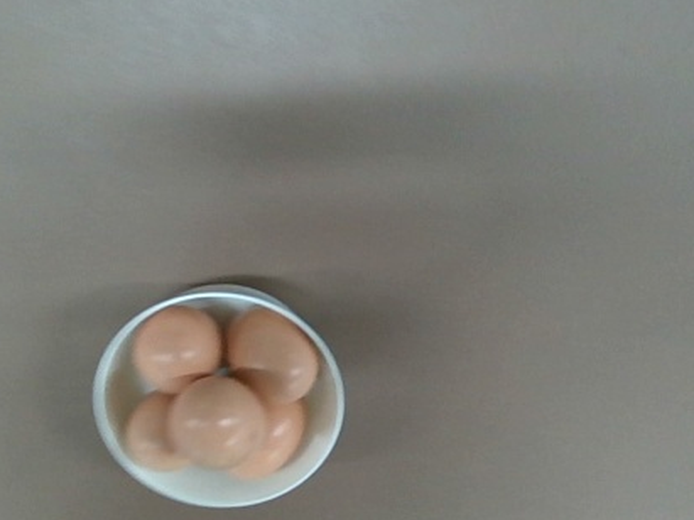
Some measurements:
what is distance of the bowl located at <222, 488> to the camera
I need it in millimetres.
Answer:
~346 millimetres
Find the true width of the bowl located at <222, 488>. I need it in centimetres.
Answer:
~12.1 centimetres
